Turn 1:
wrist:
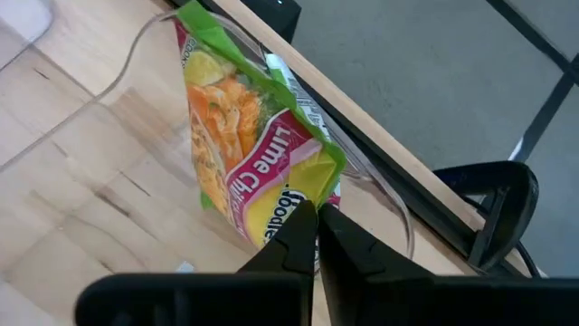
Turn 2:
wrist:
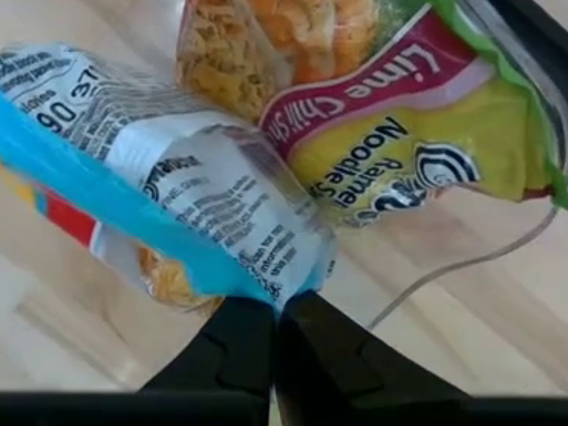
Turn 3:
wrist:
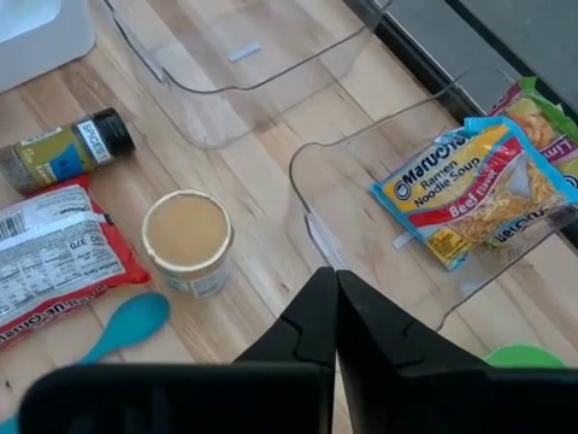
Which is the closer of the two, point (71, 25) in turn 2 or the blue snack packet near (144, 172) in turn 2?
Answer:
blue snack packet near (144, 172) in turn 2
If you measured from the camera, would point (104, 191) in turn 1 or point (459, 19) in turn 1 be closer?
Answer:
point (104, 191) in turn 1
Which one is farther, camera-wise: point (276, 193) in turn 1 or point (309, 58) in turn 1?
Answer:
point (309, 58) in turn 1
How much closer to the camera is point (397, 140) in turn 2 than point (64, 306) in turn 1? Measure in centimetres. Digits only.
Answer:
5.3
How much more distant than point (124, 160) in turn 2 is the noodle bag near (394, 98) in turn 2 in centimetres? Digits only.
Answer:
4.8
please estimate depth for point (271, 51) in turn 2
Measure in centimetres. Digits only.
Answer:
14.2
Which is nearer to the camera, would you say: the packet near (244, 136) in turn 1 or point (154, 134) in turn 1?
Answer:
packet near (244, 136) in turn 1
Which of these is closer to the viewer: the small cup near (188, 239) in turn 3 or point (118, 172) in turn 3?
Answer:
small cup near (188, 239) in turn 3
